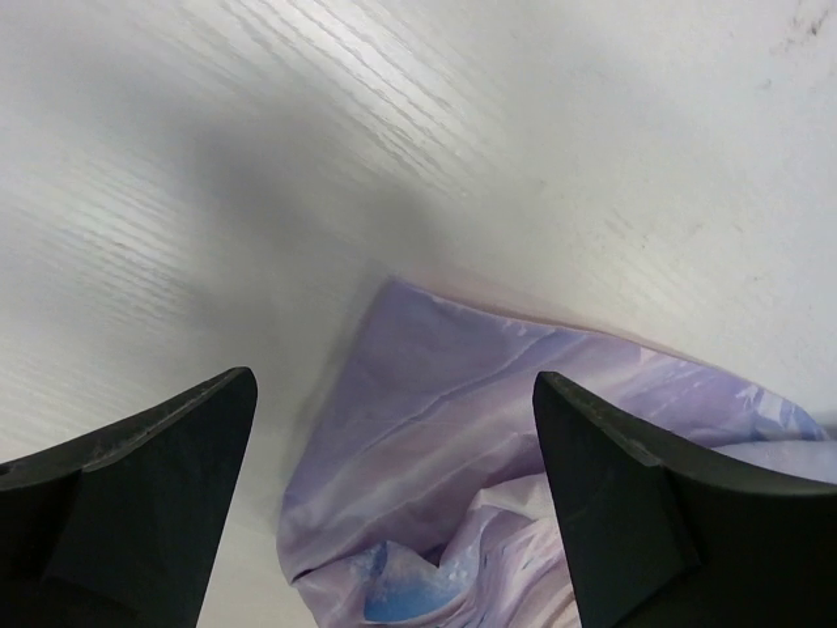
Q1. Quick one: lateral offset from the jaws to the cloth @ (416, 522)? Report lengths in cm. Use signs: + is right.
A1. 0.7

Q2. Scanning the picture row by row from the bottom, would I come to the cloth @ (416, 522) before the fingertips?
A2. yes

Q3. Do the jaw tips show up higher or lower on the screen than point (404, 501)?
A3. higher

